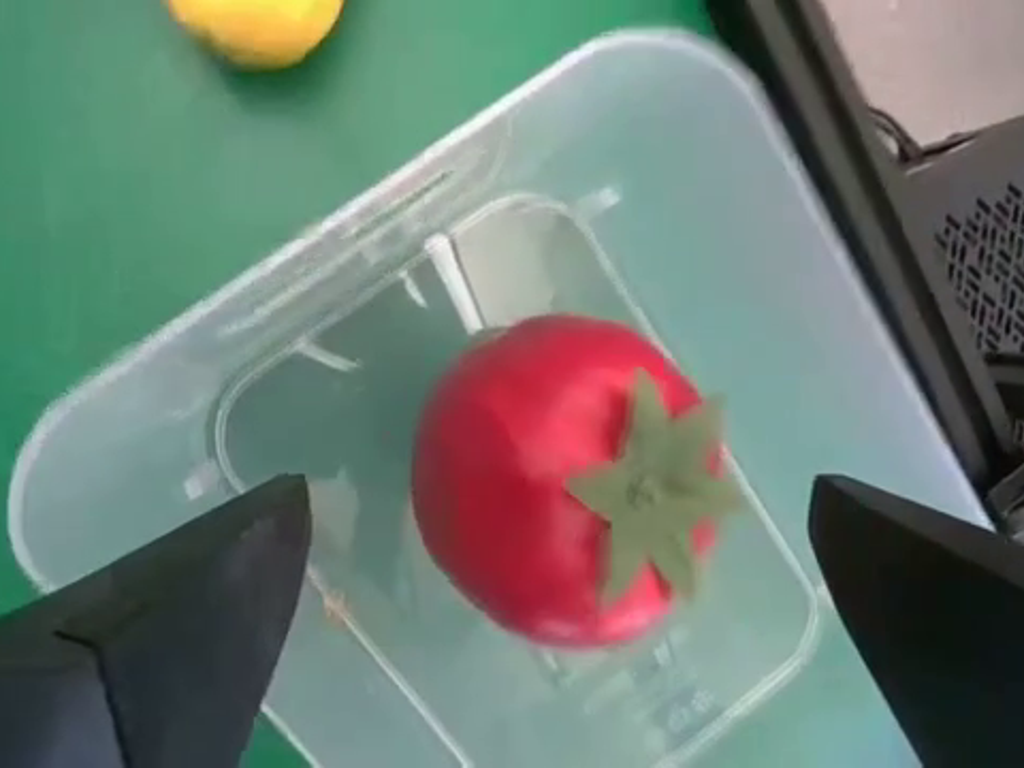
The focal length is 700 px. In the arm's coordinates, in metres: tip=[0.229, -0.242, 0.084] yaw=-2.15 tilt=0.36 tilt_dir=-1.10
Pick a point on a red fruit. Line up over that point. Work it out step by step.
Red fruit: at (566, 417)
Spot straight below the gripper: (541, 491)
Offset right in the image ≈ 0.005 m
Offset up in the image ≈ 0.013 m
Image right, in the arm's axes = (cos(yaw), sin(yaw)) = (cos(-2.15), sin(-2.15)) = (-0.547, -0.837)
Image up, in the arm's axes = (-sin(yaw), cos(yaw)) = (0.837, -0.547)
Move = offset right * image right + offset up * image up = 0.005 * (-0.547, -0.837) + 0.013 * (0.837, -0.547) = (0.008, -0.011) m
New position = tip + move = (0.229, -0.242) + (0.008, -0.011) = (0.237, -0.253) m
Length of the move = sqrt(0.008^2 + (-0.011)^2) = 0.014 m
Already lined up (within 0.02 m)? 0.014 < 0.02, so yes
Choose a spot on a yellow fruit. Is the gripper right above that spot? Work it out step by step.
Yellow fruit: at (267, 35)
Spot straight below the gripper: (541, 491)
Offset right in the image ≈ -0.050 m
Offset up in the image ≈ 0.091 m
Image right, in the arm's axes = (cos(yaw), sin(yaw)) = (cos(-2.15), sin(-2.15)) = (-0.547, -0.837)
Image up, in the arm's axes = (-sin(yaw), cos(yaw)) = (0.837, -0.547)
Move = offset right * image right + offset up * image up = -0.050 * (-0.547, -0.837) + 0.091 * (0.837, -0.547) = (0.104, -0.008) m
New position = tip + move = (0.229, -0.242) + (0.104, -0.008) = (0.333, -0.250) m
Length of the move = sqrt(0.104^2 + (-0.008)^2) = 0.104 m
Lined up (within 0.02 m)? 0.104 >= 0.02, so no
